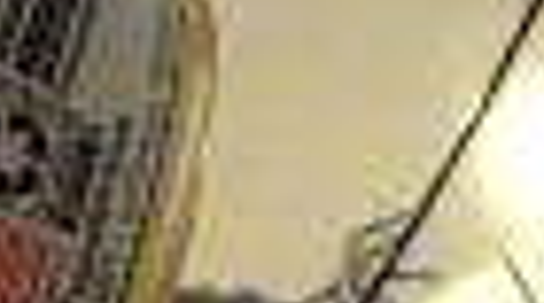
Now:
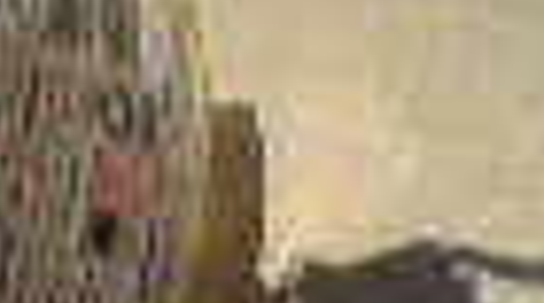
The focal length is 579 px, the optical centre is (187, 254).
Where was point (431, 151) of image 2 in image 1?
[263, 64]
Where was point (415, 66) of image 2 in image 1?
[266, 34]
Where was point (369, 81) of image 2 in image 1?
[249, 34]
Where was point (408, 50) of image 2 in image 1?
[265, 27]
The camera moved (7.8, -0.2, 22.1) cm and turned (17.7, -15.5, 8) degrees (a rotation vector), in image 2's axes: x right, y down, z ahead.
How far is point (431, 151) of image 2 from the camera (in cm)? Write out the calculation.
Match in image 1: (263, 64)
Lens distortion: too large to triangulate
Depth ≈ 9.8 cm
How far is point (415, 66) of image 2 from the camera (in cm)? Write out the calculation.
Match in image 1: (266, 34)
Lens distortion: too large to triangulate
Depth ≈ 10.4 cm
